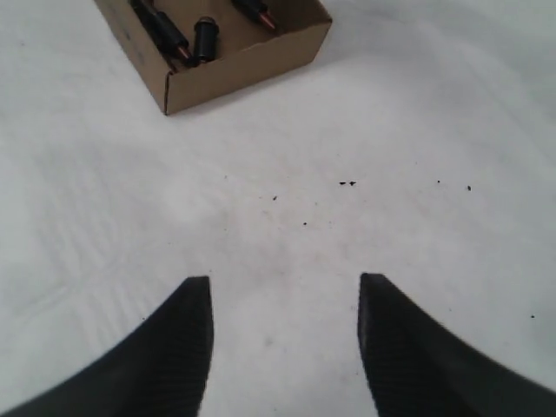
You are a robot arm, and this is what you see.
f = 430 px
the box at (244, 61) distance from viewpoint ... 32.4cm
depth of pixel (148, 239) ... 28.5cm
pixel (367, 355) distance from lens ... 10.9cm
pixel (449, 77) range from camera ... 43.3cm
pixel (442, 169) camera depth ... 37.9cm
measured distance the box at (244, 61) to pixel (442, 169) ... 19.5cm
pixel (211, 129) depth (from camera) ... 33.3cm
